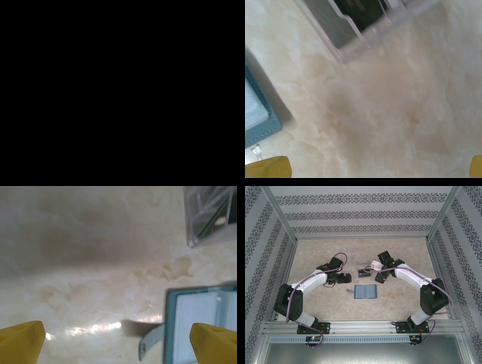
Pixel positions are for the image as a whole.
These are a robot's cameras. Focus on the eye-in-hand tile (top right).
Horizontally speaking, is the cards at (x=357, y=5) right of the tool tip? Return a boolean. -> false
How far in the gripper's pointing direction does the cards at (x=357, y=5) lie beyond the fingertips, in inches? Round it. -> ~3 inches
